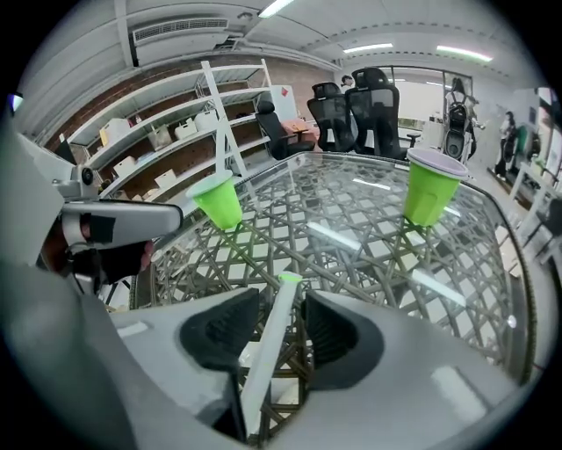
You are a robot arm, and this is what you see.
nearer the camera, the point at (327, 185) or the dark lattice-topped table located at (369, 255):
dark lattice-topped table located at (369, 255)
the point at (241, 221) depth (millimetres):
235
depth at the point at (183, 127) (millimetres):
1142
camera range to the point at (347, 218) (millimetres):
183
